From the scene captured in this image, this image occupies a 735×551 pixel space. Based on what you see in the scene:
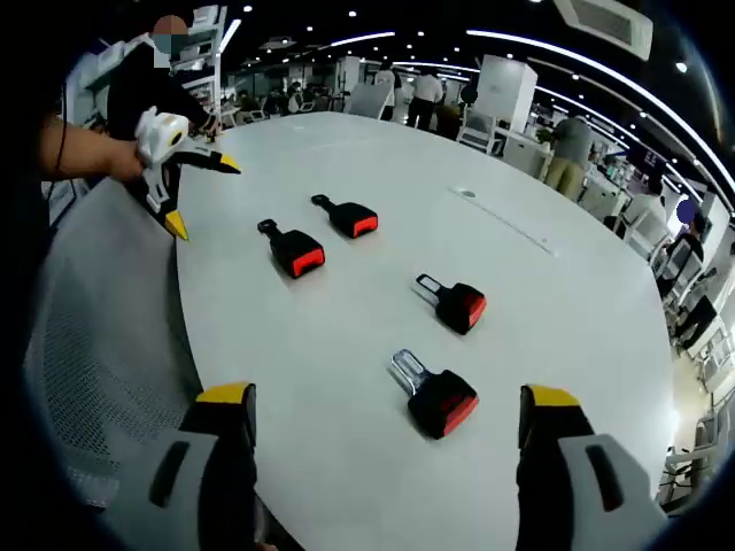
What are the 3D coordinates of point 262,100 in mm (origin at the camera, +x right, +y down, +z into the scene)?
(-2679, -4238, 4056)

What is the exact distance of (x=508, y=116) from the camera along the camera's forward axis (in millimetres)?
3406

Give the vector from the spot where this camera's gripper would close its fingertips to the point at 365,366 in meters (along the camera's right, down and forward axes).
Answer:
(-0.014, 0.019, 0.093)

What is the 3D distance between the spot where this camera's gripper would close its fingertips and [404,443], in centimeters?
8.7

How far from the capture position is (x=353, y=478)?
0.144 m

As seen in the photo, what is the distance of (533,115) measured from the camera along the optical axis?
3679 millimetres

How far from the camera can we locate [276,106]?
13.987 ft

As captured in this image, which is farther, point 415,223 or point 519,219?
point 519,219

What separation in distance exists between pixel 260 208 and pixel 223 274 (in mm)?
179

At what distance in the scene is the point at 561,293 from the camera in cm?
31.8

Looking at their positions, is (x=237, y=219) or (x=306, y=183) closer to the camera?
(x=237, y=219)

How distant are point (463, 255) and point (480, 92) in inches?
210.36

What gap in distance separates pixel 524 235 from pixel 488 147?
8.846 ft

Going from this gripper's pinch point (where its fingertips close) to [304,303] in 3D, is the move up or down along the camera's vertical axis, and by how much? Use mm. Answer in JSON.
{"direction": "up", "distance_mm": 36}

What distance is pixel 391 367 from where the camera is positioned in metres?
0.220

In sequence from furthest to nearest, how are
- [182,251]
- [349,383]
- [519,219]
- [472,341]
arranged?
[519,219] > [182,251] > [472,341] > [349,383]

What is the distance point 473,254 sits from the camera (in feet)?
1.175

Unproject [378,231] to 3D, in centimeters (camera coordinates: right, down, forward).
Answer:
(0.3, -7.7, 37.4)

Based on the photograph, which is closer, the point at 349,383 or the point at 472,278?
the point at 349,383

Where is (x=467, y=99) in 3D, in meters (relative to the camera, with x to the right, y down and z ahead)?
(1.930, -3.849, 3.816)

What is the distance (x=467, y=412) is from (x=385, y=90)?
1.847 metres

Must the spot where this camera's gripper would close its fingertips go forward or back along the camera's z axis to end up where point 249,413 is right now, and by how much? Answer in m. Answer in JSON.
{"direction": "back", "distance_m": 0.044}

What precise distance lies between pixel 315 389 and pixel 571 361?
12.19 inches

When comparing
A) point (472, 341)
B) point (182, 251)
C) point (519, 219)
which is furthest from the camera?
point (519, 219)

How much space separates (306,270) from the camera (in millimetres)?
287

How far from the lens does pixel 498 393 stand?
0.203 meters

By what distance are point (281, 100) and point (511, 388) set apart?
644.8 cm
